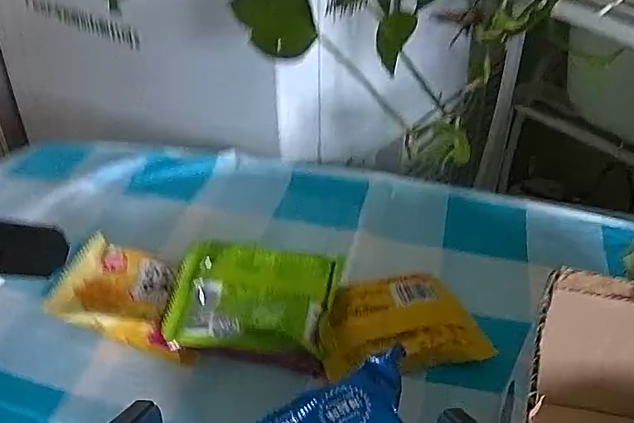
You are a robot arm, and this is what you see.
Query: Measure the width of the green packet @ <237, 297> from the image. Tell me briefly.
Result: Maybe 75 mm.
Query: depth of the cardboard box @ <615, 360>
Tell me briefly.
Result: Roughly 237 mm.
